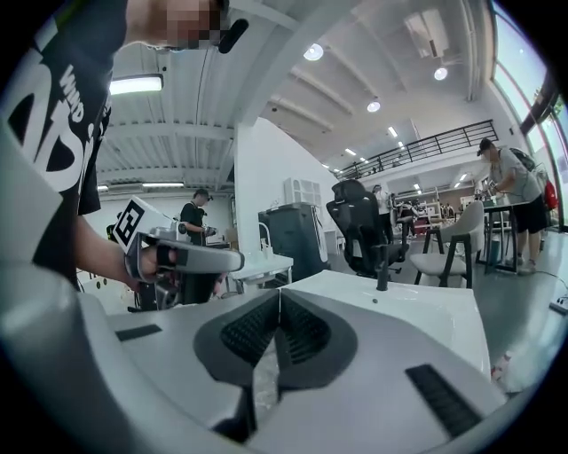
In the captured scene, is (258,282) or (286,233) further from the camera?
(286,233)

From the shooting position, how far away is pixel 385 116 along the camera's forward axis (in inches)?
139.81

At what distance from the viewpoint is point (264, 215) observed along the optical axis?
1761 mm

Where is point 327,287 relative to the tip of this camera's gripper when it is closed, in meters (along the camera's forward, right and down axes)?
(0.408, 0.184, 0.208)

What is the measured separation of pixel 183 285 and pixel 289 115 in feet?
20.607

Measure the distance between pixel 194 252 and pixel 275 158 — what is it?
3093 millimetres

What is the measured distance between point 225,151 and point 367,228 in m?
2.679

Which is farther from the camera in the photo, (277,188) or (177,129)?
(277,188)

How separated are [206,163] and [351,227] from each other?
3.534 m

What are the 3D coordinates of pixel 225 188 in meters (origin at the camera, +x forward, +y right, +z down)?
(4.047, -1.880, -1.180)

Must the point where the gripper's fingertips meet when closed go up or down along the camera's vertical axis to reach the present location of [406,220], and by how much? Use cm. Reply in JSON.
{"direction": "up", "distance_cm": 9.2}

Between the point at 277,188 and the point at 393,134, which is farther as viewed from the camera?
the point at 393,134

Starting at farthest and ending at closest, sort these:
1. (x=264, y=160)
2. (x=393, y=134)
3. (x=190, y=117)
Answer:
(x=393, y=134)
(x=264, y=160)
(x=190, y=117)

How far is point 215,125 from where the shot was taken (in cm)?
179.2

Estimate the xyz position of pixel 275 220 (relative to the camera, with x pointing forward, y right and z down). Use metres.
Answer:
(1.630, -0.107, -0.057)

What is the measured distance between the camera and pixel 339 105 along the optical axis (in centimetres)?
394.0

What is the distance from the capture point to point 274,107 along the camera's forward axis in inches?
162.02

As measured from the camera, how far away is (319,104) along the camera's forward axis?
4.016 meters

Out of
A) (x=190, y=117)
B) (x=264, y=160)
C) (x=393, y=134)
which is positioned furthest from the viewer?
(x=393, y=134)

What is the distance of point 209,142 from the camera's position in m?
2.205

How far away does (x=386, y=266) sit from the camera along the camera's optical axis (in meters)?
0.404

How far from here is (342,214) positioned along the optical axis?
3.481 feet

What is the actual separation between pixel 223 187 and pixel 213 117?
2.594 m

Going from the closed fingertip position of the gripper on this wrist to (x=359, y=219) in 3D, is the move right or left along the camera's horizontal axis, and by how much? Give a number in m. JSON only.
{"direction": "right", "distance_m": 0.585}

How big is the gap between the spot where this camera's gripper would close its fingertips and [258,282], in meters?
0.909

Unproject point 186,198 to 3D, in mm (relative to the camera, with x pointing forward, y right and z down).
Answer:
(3736, -3141, -867)

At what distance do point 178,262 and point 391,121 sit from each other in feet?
21.963
